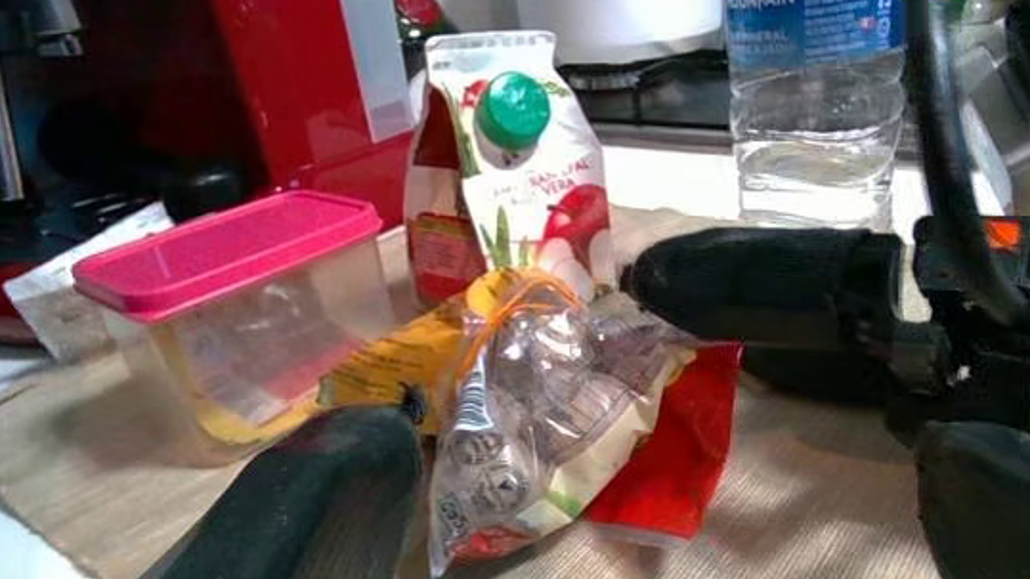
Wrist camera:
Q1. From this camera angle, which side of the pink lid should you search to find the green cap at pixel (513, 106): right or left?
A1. Right

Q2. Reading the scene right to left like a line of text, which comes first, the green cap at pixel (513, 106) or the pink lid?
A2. The green cap

